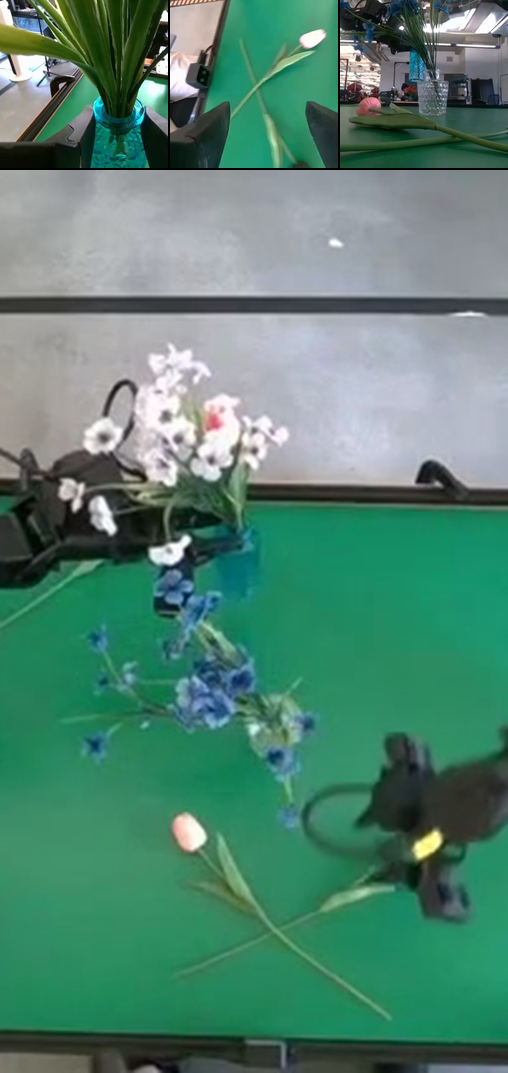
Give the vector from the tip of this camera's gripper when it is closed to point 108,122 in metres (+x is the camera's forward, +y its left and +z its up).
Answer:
(-0.015, 0.010, -0.003)

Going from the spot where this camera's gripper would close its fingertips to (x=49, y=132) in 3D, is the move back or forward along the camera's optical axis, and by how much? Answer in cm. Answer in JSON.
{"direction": "forward", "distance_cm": 26.3}

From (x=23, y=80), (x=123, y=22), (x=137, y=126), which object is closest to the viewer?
(x=123, y=22)

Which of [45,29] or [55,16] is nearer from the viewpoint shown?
[55,16]

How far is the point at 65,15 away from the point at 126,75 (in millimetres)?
42

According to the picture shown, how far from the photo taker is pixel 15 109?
66.35 inches

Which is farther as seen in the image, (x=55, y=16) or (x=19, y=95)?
(x=19, y=95)

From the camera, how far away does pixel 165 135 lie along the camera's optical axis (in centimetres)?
6.2

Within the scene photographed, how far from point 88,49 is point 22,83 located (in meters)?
2.19

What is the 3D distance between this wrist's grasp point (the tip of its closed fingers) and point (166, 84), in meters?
0.50

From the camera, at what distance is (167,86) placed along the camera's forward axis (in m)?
0.51

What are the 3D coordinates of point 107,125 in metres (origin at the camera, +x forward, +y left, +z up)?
(0.092, -0.015, -0.026)

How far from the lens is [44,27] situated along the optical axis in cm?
240.4

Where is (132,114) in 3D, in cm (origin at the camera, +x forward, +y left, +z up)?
(9.4, -3.1, -2.0)

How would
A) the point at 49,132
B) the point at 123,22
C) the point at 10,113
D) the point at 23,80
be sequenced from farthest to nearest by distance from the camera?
the point at 23,80 → the point at 10,113 → the point at 49,132 → the point at 123,22

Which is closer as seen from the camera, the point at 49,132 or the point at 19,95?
the point at 49,132

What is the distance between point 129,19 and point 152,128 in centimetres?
5.6

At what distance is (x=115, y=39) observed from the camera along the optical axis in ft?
0.23

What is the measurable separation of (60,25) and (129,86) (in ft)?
0.16

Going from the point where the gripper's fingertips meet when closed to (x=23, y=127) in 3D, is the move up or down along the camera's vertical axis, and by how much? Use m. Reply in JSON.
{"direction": "down", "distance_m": 0.381}

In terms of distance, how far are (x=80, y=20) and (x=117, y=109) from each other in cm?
5.4

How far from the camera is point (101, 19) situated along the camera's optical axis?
2.72 inches

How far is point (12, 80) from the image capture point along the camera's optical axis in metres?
2.13

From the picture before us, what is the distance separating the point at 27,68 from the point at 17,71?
0.21 meters

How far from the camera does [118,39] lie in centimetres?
7.1

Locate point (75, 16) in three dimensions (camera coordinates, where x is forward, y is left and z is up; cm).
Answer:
(6.6, 0.3, 2.9)

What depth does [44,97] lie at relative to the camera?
1.84 metres
